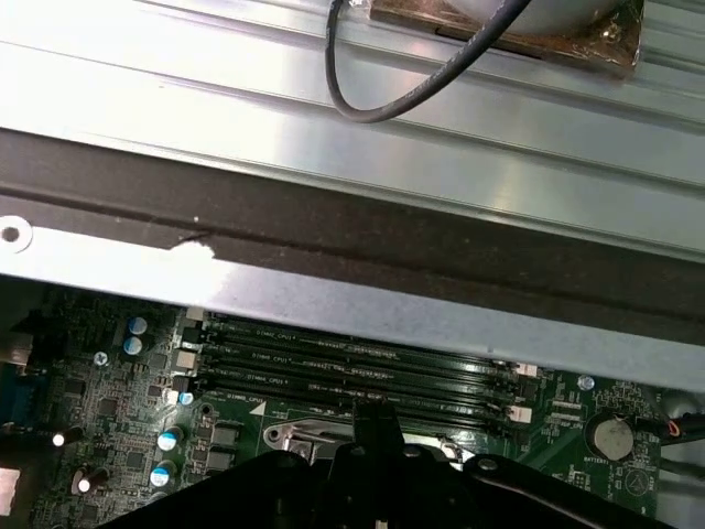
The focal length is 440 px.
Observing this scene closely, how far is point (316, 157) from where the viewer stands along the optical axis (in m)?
0.240

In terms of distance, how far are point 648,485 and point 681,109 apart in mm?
221

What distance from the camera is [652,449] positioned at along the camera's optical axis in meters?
0.218

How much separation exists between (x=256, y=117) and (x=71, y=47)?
102 mm

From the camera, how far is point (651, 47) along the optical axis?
0.268 metres

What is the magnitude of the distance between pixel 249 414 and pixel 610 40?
0.290 m

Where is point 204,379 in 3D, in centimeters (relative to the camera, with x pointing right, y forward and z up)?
(-6.5, 19.2, -4.7)

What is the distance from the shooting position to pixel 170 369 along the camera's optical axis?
7.90 inches

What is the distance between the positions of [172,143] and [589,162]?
0.778 ft

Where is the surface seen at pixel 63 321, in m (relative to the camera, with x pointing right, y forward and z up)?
(-0.132, 0.198, -0.022)

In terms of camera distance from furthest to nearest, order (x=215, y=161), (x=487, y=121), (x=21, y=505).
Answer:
(x=487, y=121) → (x=215, y=161) → (x=21, y=505)

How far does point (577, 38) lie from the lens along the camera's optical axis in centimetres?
25.3

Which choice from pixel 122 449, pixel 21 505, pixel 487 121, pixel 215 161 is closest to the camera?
pixel 21 505

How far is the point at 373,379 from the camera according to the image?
8.11 inches

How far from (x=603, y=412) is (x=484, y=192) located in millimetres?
130

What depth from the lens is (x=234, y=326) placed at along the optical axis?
0.663 feet

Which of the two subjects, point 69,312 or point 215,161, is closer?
point 69,312

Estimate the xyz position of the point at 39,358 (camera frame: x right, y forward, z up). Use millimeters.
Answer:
(-130, 181, -36)

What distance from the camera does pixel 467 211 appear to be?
24.4 centimetres

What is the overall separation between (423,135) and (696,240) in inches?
6.80

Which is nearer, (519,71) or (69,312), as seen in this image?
(69,312)

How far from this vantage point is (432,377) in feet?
0.683

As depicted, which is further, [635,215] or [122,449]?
[635,215]
